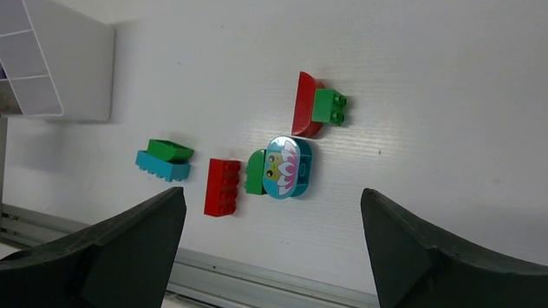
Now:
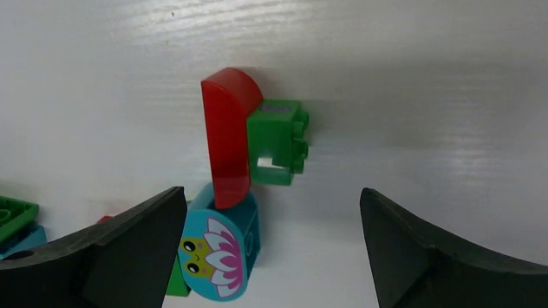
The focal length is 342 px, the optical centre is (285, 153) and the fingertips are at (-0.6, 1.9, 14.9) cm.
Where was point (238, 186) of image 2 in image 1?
[304, 124]
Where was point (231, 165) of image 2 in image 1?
[303, 112]
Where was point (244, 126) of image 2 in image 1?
[314, 92]
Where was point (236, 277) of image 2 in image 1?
[291, 180]
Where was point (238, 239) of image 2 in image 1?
[297, 156]
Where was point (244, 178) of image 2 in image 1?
[308, 119]
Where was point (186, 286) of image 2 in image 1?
[262, 188]
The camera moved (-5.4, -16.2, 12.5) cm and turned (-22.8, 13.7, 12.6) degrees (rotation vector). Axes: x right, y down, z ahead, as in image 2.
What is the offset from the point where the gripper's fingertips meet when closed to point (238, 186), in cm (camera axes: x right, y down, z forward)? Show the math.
In image 1: (304, 124)
Lens distortion: small
Corrected for the turn = (304, 124) rotated by (22.8, -13.7, -12.6) degrees = (194, -22)
Disparity in y = -22 − 186 = -208 px
Pixels from centre = -22 − 153 = -175 px
Depth = (focal length × move down − pixels from centre × move ahead) ÷ disparity = (342 × (-16.2) − (-175) × 12.5) ÷ (-208) = (-5540.4 − (-2187.5)) ÷ (-208) = -3352.9 ÷ (-208) = 16.1 cm
Right of the camera = (x − centre x) × depth ÷ focal length = (238 − 285) × 16.1 ÷ 342 = -2.2 cm
Down from the camera = (y − centre y) × depth ÷ focal length = (186 − 153) × 16.1 ÷ 342 = 1.6 cm
From the fingertips = (right, down, depth) − fingertips = (-2.2, 1.6, 16.1) − (-0.6, 1.9, 14.9) = (-1.6, -0.3, 1.2) cm
If I closed now, would that point be between the fingertips? maybe
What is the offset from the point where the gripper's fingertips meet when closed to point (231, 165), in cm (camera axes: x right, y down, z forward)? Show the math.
In image 1: (303, 112)
Lens distortion: small
Corrected for the turn = (303, 112) rotated by (22.8, -13.7, -12.6) degrees = (189, -37)
Disparity in y = -37 − 165 = -202 px
Pixels from centre = -37 − 153 = -190 px
Depth = (focal length × move down − pixels from centre × move ahead) ÷ disparity = (342 × (-16.2) − (-190) × 12.5) ÷ (-202) = (-5540.4 − (-2375)) ÷ (-202) = -3165.4 ÷ (-202) = 15.7 cm
Right of the camera = (x − centre x) × depth ÷ focal length = (231 − 285) × 15.7 ÷ 342 = -2.5 cm
Down from the camera = (y − centre y) × depth ÷ focal length = (165 − 153) × 15.7 ÷ 342 = 0.6 cm
From the fingertips = (right, down, depth) − fingertips = (-2.5, 0.6, 15.7) − (-0.6, 1.9, 14.9) = (-1.9, -1.3, 0.8) cm
If I closed now, would that point be between the fingertips? maybe
